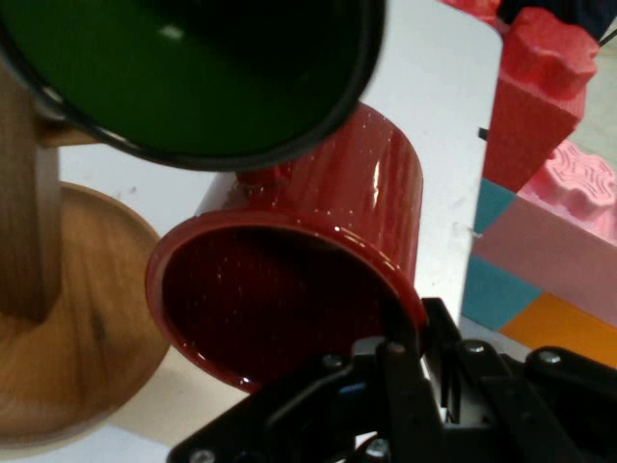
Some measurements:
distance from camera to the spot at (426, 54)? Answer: About 57.1 centimeters
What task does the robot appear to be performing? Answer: The robot appears to be placing a mug on a wooden mug tree or removing one from it.
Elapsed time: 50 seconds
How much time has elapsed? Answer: 50 seconds
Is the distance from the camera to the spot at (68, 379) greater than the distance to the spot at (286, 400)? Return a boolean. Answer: True
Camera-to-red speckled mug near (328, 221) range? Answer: About 15.5 centimeters
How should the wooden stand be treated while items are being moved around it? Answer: Avoid bumping or pulling on it, so that it does not tip over.
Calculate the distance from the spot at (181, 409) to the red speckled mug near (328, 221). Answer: About 19.0 centimeters
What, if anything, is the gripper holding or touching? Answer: The rim of the red mug
